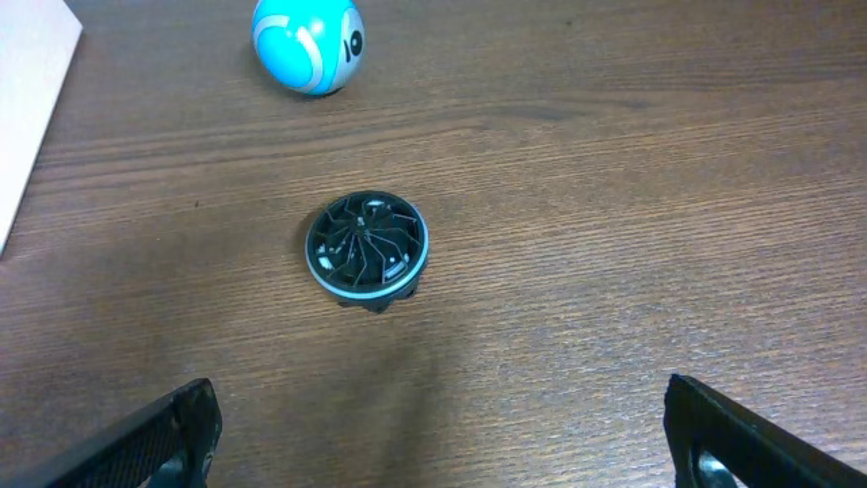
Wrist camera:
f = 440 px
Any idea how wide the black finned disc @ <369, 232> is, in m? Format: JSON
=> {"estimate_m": 0.051}
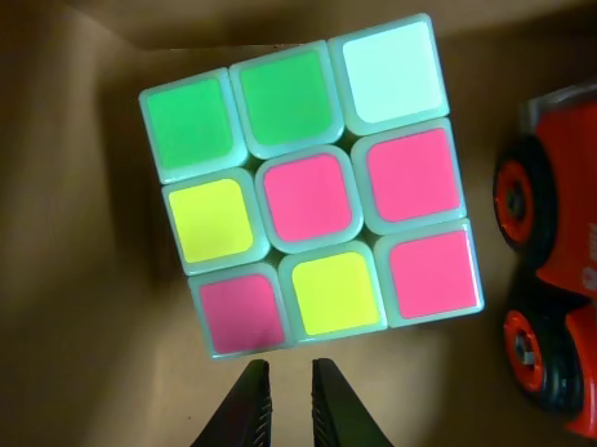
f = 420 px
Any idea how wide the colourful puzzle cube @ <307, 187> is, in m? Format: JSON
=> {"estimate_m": 0.020}
